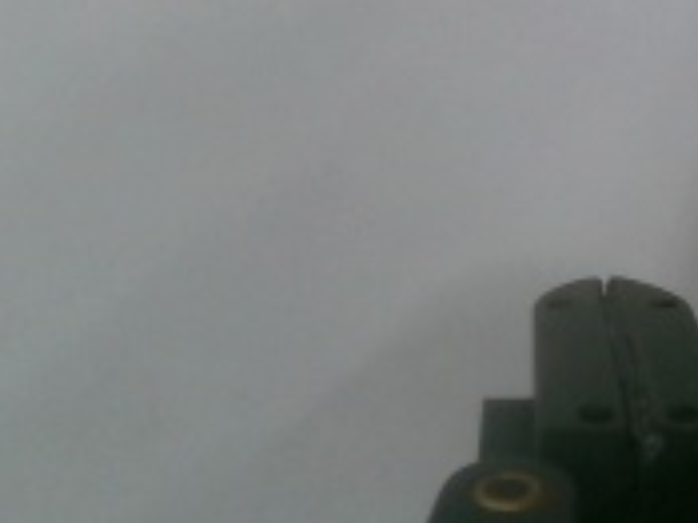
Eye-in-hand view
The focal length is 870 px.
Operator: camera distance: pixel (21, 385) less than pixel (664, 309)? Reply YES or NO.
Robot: NO
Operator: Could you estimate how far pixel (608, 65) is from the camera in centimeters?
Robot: The camera is 13 centimetres from pixel (608, 65).
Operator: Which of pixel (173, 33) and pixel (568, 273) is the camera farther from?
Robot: I think pixel (173, 33).
